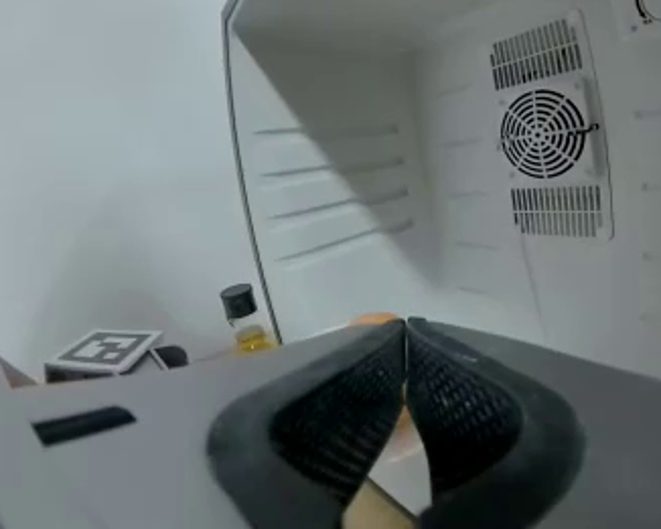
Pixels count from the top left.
Is the gap between the camera and the spot at (355, 31) smaller than 13 cm?
(A) Yes (B) No
B
What's the depth of the spot at (562, 159) in this frame?
(A) 7.6 cm (B) 19.2 cm (C) 12.1 cm
B
i need the depth for the spot at (483, 161)
(A) 26.0 cm (B) 11.2 cm (C) 7.4 cm (D) 17.1 cm
A
Based on this photo, what's the distance between the spot at (463, 373) and the spot at (572, 199)?
(A) 10.5 cm (B) 88.5 cm (C) 43.5 cm (D) 21.4 cm
D
